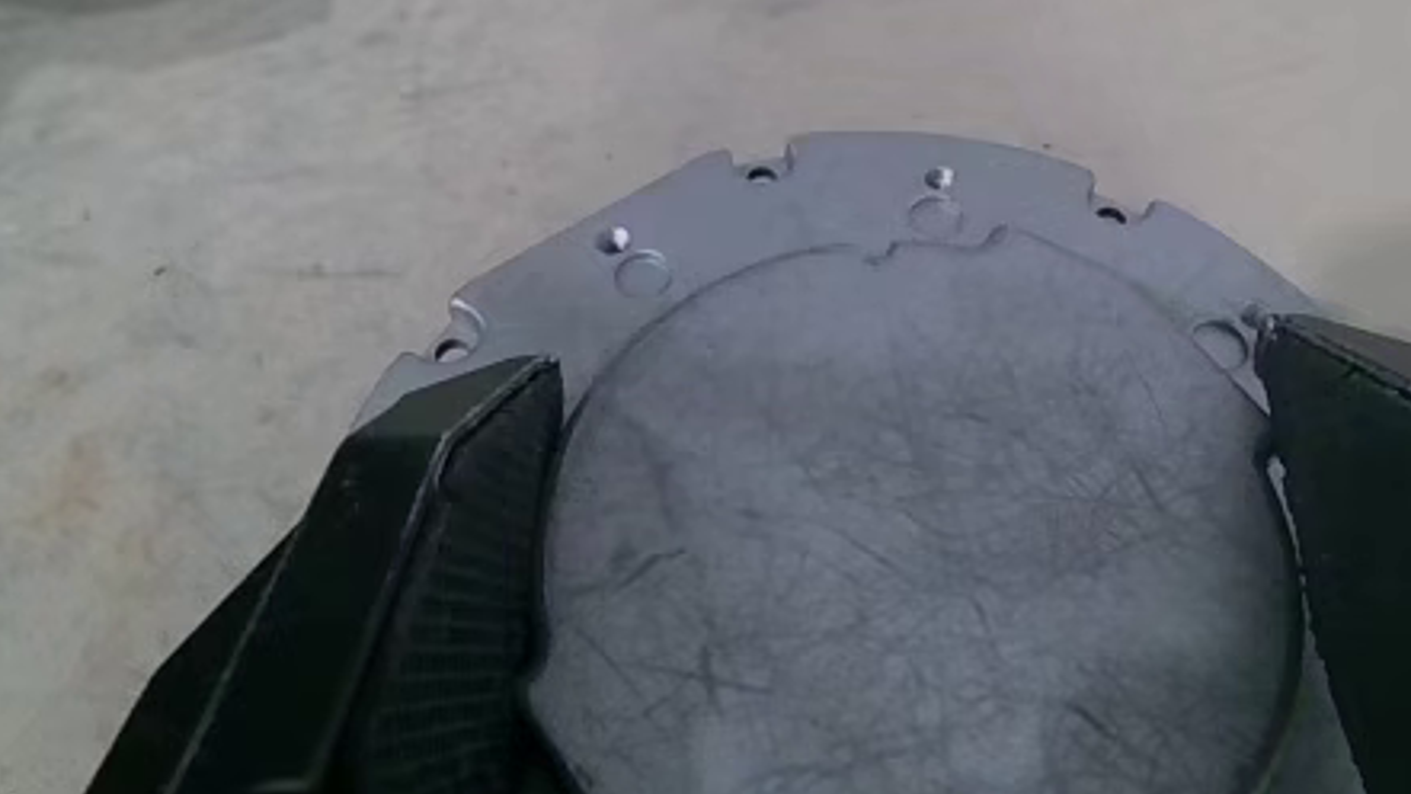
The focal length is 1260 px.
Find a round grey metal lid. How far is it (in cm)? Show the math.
Position in the image: (913, 696)
Edges: (548, 606), (1294, 606)
Span in pixels = 1294 - 548 = 746 px
Real span ≈ 5.4 cm
Distance from the camera = focal length · real span / span in pixels = 1260 · 5.4 / 746 = 9.1 cm
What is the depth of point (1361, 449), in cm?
8.5
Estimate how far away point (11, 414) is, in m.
0.16
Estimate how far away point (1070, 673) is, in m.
0.09
